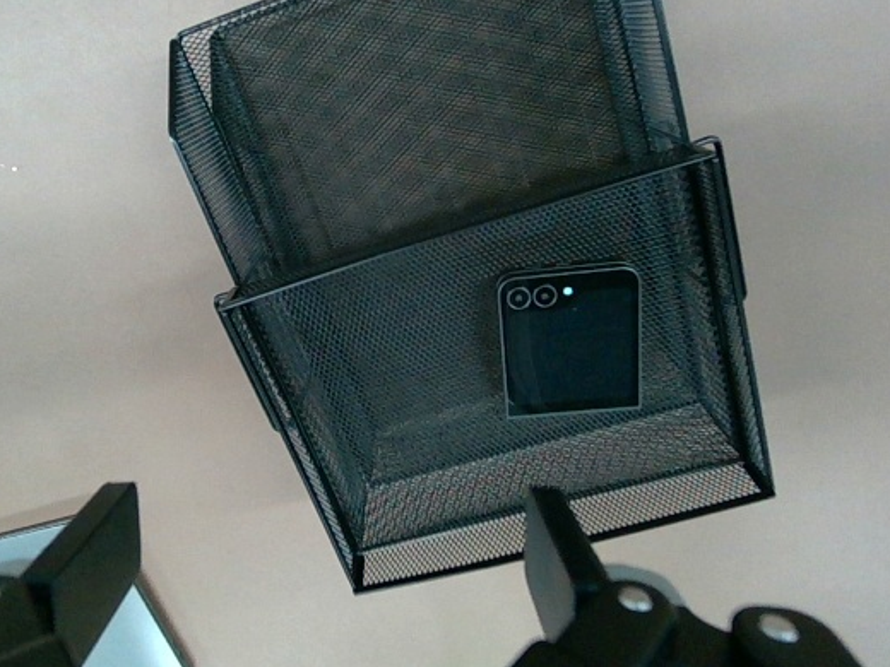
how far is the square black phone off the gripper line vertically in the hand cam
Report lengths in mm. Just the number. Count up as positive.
+10

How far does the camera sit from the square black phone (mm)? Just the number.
339

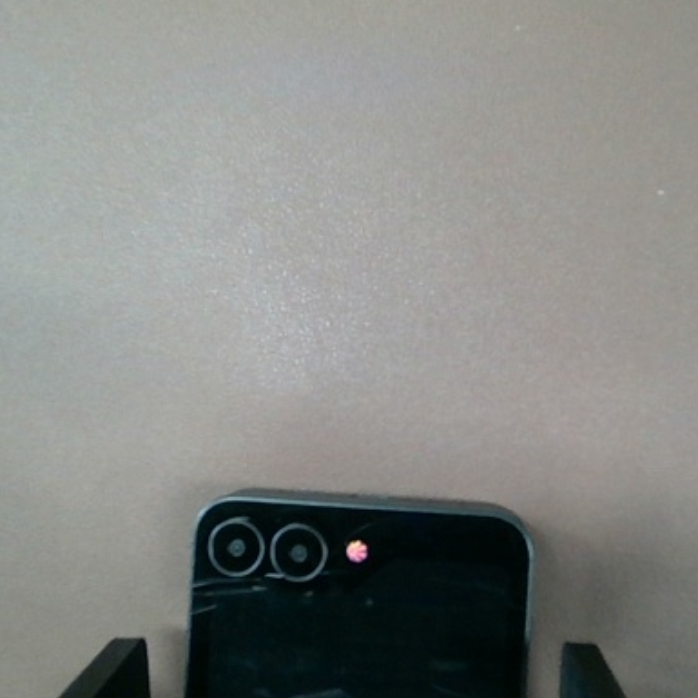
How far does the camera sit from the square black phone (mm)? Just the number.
151

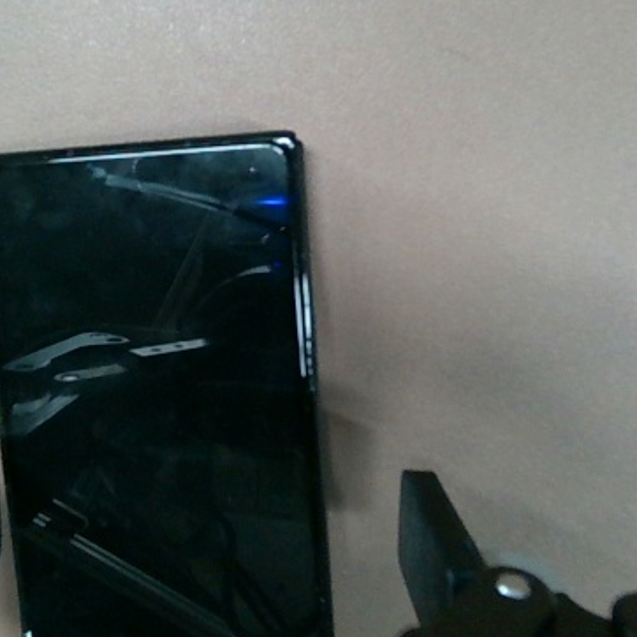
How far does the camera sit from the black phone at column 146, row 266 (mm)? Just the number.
147

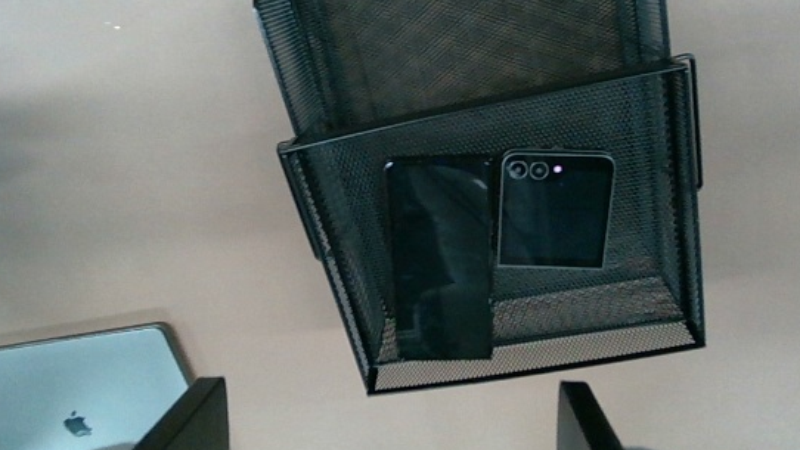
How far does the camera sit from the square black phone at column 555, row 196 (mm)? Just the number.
368

